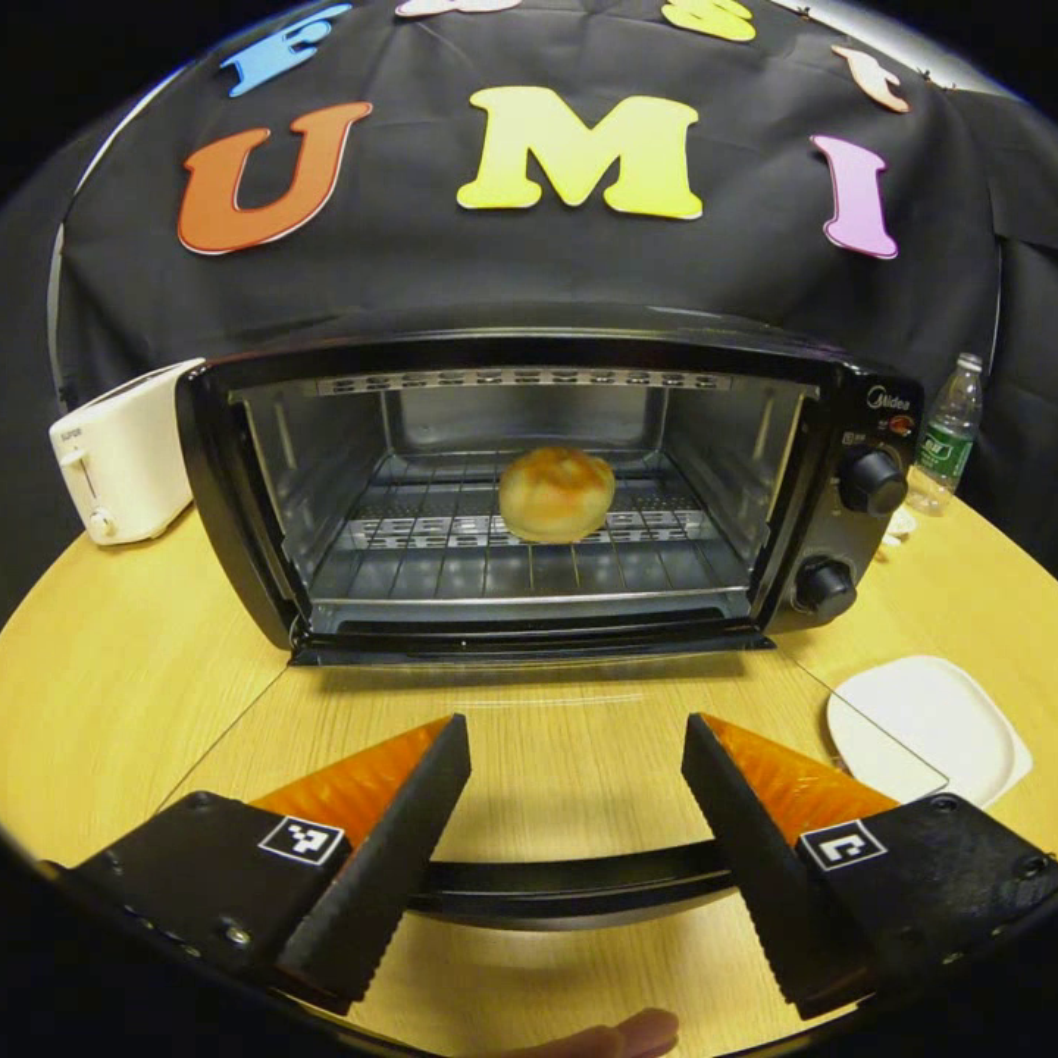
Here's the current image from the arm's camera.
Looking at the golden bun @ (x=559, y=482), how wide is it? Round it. approximately 6 cm
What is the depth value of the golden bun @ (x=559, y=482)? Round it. approximately 25 cm
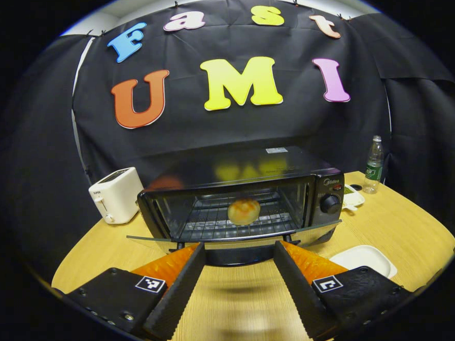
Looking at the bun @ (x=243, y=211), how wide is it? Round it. approximately 6 cm
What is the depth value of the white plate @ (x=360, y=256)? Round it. approximately 22 cm
